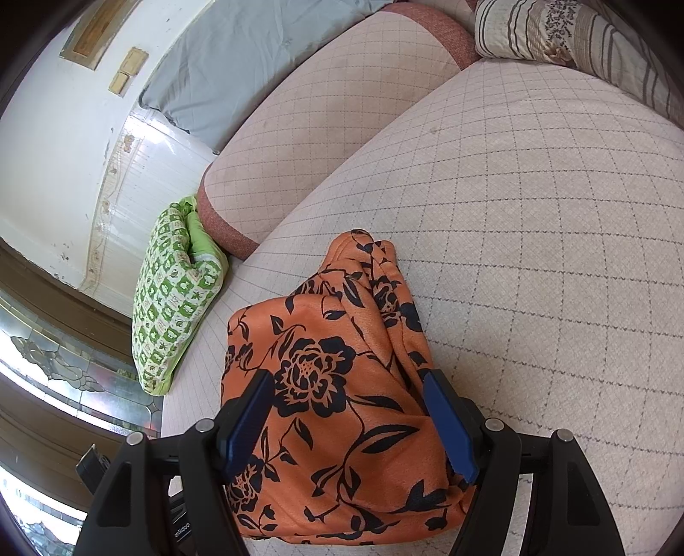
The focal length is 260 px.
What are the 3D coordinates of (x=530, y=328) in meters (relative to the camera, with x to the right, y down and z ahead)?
(0.118, 0.018, 0.140)

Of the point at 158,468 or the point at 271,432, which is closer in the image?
the point at 158,468

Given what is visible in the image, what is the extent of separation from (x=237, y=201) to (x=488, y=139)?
19.76 inches

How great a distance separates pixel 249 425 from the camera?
8.2 cm

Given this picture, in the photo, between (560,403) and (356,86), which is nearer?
(560,403)

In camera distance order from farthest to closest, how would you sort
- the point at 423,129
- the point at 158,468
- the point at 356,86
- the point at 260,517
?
1. the point at 356,86
2. the point at 423,129
3. the point at 260,517
4. the point at 158,468

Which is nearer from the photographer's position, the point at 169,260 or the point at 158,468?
the point at 158,468

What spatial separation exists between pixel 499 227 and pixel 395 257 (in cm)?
10.0

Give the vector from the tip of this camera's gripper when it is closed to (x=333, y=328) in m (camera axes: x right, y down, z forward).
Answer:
(-0.011, -0.016, 0.060)

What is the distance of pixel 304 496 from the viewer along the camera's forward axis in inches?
4.97

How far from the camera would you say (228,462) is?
6.2 centimetres

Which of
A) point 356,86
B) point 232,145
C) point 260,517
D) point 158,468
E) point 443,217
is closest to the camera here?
point 158,468

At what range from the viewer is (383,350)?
157 millimetres

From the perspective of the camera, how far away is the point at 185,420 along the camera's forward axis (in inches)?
18.50

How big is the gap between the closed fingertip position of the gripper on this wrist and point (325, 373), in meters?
0.043

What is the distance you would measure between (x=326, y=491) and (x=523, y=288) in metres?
0.177

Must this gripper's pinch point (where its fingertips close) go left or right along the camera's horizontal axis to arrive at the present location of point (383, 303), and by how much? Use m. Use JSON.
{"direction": "right", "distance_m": 0.026}

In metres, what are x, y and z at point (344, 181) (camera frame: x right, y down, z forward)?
(-0.005, -0.191, 0.396)

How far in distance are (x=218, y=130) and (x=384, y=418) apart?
0.697 metres

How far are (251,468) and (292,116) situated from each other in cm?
55.4

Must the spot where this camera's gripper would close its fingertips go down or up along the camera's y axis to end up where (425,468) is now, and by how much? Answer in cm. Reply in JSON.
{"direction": "down", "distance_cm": 3.6}

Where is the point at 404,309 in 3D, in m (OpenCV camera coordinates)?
(0.039, 0.007, 0.176)

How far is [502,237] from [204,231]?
666 mm

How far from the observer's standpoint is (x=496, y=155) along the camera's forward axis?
206 mm

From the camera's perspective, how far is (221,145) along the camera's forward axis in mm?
533

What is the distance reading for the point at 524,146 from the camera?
0.602 ft

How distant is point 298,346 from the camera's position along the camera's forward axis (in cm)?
19.8
